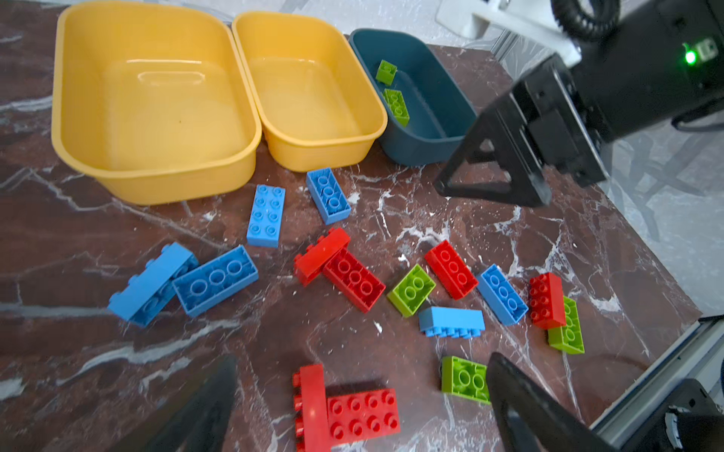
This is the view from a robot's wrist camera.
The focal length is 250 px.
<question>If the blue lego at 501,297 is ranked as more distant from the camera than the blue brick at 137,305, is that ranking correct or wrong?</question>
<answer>correct</answer>
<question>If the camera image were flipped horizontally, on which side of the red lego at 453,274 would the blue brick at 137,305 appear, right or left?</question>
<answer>right</answer>
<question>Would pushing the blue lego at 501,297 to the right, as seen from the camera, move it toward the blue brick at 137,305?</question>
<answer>no</answer>
